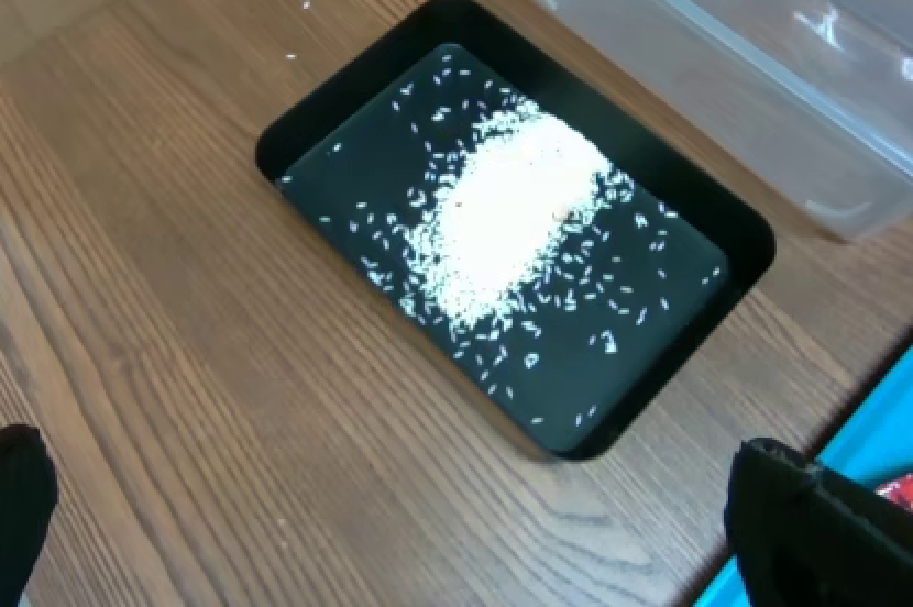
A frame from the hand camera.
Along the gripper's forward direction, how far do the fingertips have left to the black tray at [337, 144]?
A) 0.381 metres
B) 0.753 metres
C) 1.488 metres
A) 0.381 metres
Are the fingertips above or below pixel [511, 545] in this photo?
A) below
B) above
B) above
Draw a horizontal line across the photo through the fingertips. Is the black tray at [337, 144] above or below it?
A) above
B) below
A) above
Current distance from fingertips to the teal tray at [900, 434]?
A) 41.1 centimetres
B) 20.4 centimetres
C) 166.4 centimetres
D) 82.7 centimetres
A) 41.1 centimetres
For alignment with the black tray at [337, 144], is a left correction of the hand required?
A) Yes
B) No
A) Yes
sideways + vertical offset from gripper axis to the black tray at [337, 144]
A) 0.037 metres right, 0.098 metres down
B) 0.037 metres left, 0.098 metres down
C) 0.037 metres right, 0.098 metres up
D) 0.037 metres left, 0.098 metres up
B) 0.037 metres left, 0.098 metres down
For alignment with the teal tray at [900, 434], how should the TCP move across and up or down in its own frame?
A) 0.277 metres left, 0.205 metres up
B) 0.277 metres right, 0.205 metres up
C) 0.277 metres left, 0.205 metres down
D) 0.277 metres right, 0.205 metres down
D) 0.277 metres right, 0.205 metres down
